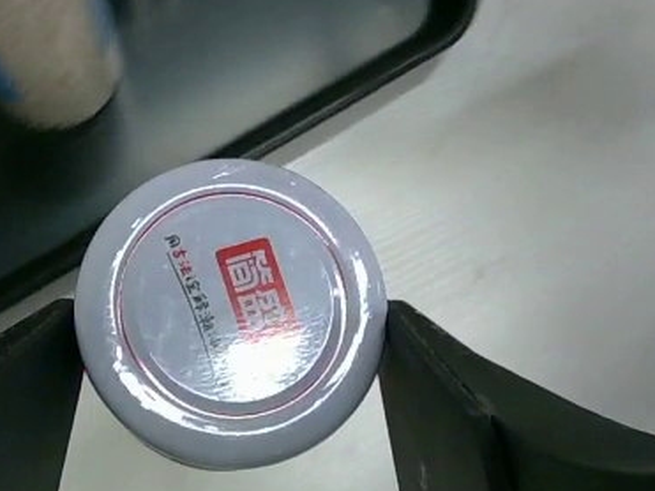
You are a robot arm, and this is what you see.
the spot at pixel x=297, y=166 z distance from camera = 31.6 cm
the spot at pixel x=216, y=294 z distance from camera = 13.1 cm
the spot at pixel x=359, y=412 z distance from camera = 30.9 cm
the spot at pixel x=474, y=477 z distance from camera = 8.7 cm
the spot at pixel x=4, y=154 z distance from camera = 28.7 cm
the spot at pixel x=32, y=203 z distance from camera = 28.8 cm
